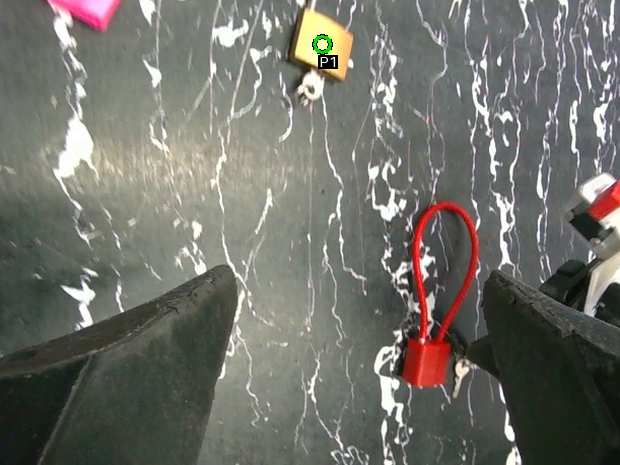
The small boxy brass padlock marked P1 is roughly 3.8 cm across.
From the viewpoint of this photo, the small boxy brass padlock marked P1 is 26.6 cm away.
